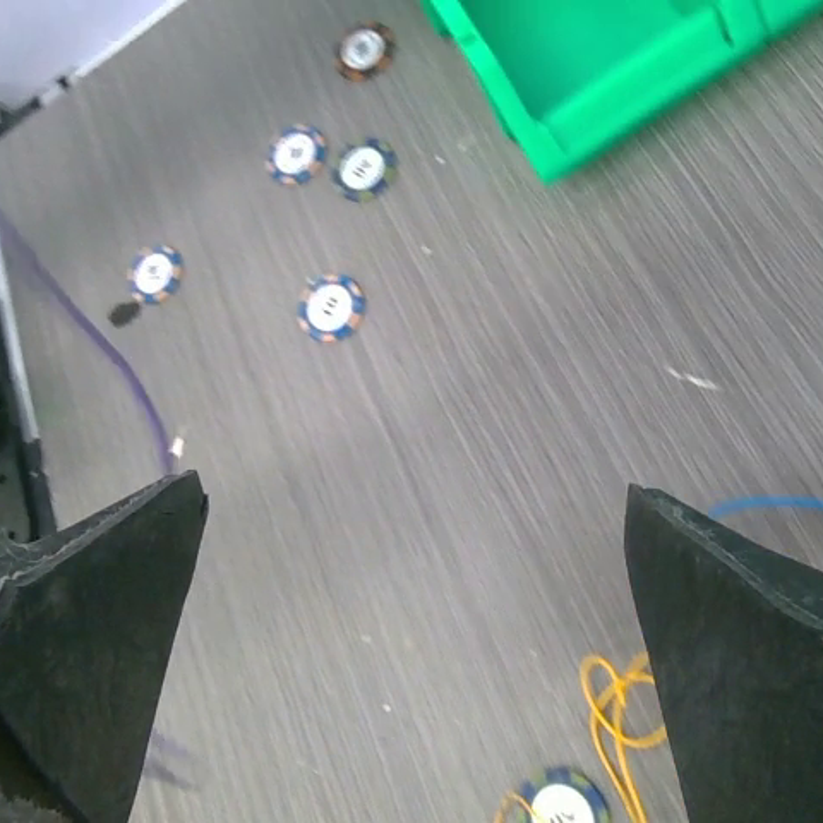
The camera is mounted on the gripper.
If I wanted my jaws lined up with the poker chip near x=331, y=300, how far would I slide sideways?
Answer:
Left 51mm.
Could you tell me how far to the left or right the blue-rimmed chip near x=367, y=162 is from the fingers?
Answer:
Left 32mm.
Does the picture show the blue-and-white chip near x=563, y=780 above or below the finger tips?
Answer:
Below.
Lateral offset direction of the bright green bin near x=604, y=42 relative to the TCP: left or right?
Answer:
Right.
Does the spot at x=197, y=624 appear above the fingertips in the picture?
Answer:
No.
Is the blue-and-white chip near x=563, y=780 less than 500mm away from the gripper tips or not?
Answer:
Yes.
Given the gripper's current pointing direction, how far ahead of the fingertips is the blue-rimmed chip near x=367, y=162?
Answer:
313mm.
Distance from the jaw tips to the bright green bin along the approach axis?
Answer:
331mm.
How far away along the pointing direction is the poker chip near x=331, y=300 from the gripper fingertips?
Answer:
239mm.
